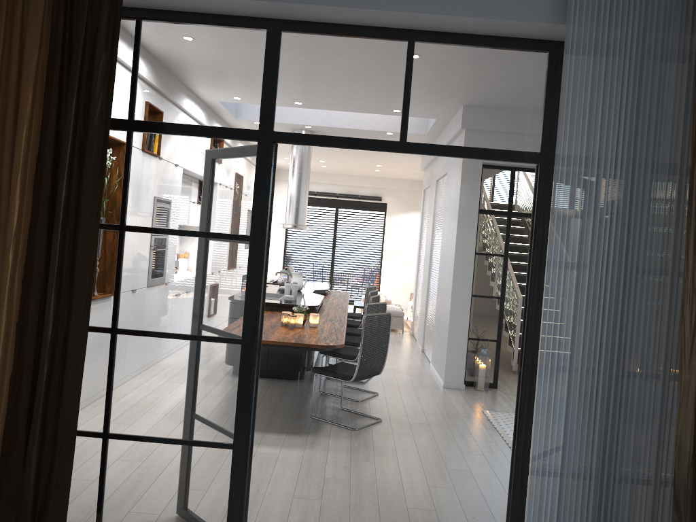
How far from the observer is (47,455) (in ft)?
8.69

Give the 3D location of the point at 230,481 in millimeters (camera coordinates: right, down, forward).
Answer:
(-580, 1170, 2983)

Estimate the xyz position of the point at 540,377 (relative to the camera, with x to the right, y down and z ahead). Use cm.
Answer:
(87, 59, 271)

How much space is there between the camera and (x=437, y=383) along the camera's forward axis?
7.38 meters

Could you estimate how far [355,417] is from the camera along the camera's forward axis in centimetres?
564

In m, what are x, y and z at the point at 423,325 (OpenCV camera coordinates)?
(1.20, 1.28, 9.59)

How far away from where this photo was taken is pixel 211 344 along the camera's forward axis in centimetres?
299

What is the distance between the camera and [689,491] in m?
2.54

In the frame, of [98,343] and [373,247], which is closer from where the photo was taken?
[98,343]

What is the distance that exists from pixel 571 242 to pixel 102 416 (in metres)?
2.41

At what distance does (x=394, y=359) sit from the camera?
868 centimetres

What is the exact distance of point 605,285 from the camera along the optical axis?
2710 mm

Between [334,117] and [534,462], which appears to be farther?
[334,117]

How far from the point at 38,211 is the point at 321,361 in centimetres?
414

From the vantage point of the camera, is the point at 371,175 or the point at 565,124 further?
the point at 371,175

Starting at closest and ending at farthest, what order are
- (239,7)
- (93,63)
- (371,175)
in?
(93,63), (239,7), (371,175)

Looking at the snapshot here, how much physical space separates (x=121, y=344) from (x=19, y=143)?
3.45 ft

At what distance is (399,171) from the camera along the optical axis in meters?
14.0

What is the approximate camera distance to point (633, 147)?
2719mm

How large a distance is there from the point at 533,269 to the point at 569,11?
1.20m

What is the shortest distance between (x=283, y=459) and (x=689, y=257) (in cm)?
309

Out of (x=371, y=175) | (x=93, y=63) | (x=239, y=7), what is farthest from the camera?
(x=371, y=175)

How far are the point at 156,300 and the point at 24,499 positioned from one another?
1014mm
